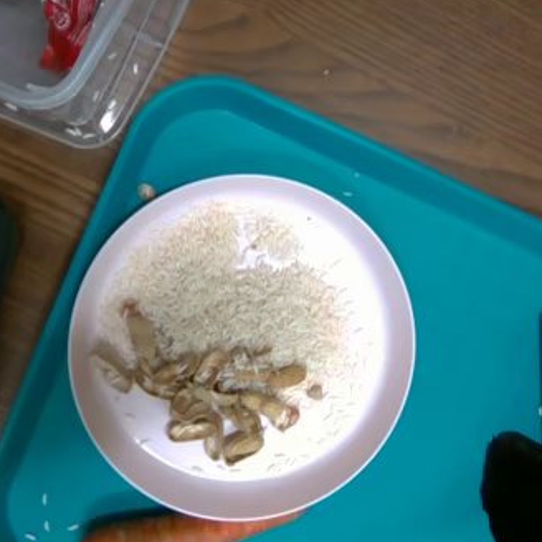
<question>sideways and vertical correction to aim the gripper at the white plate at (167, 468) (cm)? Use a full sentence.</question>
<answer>The in-plane displacement between the gripper axis and the white plate amounts to 3.4cm to the left and 16.0cm down.</answer>
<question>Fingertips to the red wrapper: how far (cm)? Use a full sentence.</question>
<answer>Measured at the fingertips, my distance to the red wrapper is 23.1cm.</answer>
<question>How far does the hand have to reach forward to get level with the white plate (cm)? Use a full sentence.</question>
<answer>The approach-axis offset between the TCP and the white plate is 14.5cm.</answer>
